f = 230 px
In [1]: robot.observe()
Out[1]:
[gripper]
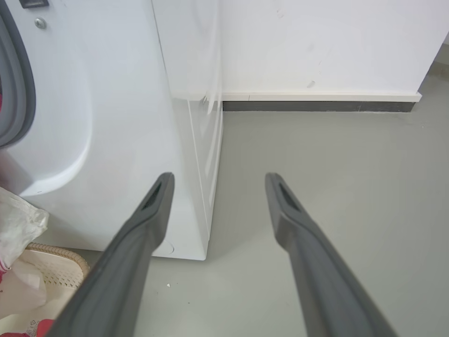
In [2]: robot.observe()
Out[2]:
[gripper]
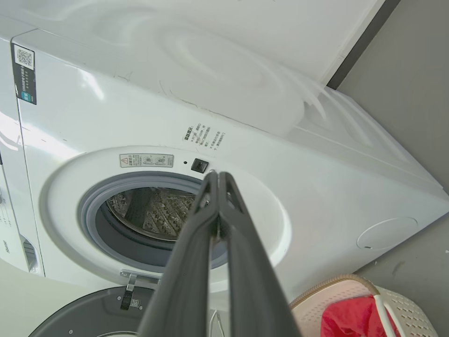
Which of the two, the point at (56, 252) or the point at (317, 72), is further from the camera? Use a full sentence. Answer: Comparing the point at (56, 252) with the point at (317, 72), the object at greater depth is the point at (317, 72).
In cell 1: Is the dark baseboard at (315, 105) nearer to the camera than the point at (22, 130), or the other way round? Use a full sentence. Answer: From the camera's viewpoint, the closer of the point at (22, 130) and the dark baseboard at (315, 105) is the point at (22, 130).
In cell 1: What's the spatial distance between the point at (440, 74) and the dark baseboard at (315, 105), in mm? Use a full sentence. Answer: The distance from the point at (440, 74) to the dark baseboard at (315, 105) is 678 millimeters.
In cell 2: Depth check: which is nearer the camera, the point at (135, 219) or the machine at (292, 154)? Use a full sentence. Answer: The nearer to the camera, of the point at (135, 219) and the machine at (292, 154), is the machine at (292, 154).
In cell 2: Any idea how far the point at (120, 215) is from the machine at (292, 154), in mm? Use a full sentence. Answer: The estimated distance from the machine at (292, 154) to the point at (120, 215) is 465 millimeters.
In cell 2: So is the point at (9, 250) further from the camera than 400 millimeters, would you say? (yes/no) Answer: yes
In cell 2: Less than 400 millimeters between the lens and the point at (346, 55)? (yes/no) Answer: no
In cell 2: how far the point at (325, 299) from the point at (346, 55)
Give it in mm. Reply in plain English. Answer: Straight-line distance, the point at (325, 299) to the point at (346, 55): 756 millimeters.
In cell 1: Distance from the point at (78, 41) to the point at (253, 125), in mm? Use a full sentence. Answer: The distance separating the point at (253, 125) and the point at (78, 41) is roughly 695 millimeters.
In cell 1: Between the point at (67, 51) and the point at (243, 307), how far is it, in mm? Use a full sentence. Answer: The direct distance between the point at (243, 307) and the point at (67, 51) works out to 469 millimeters.
